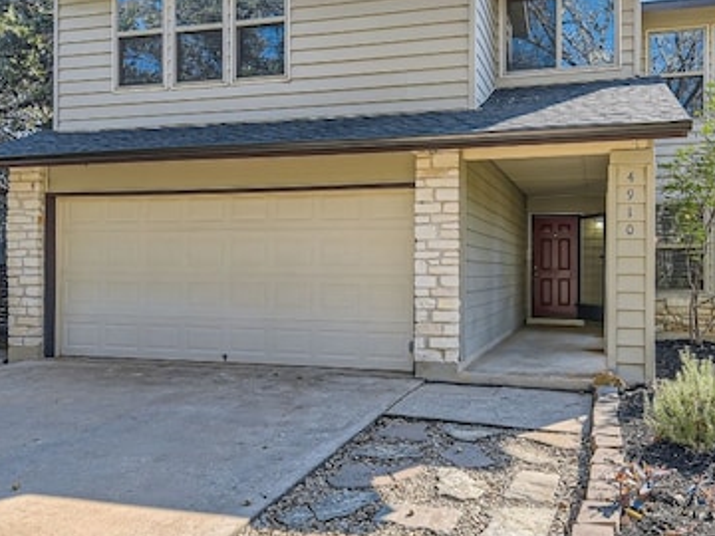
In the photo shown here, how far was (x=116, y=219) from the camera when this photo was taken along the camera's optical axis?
8.03m

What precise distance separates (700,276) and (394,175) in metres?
5.02

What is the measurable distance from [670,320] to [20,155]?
28.8 ft

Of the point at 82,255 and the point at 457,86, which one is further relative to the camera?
the point at 82,255

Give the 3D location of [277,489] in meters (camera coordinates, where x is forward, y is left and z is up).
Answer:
(3.45, 0.42, -1.21)

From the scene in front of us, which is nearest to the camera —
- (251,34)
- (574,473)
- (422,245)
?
(574,473)

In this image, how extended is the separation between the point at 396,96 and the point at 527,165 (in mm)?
1995

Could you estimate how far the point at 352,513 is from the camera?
313 centimetres

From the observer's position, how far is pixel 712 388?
3468 mm

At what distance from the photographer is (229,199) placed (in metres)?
7.50

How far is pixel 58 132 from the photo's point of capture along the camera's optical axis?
865 centimetres

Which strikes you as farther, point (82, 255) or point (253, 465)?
point (82, 255)

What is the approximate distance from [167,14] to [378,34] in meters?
2.78

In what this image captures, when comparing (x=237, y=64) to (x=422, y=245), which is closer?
(x=422, y=245)

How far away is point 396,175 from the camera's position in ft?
21.9

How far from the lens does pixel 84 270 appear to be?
817 cm

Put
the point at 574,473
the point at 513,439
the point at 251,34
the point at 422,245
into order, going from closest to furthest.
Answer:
the point at 574,473 → the point at 513,439 → the point at 422,245 → the point at 251,34

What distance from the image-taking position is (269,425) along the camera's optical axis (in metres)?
4.79

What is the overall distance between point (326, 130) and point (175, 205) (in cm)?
219

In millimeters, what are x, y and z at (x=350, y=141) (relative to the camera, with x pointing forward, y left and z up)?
(6155, 39, 1241)

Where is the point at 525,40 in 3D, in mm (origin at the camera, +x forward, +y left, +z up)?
(7719, -2169, 2914)

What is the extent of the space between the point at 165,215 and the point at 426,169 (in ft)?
10.9

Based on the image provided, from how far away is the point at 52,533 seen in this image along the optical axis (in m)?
3.06
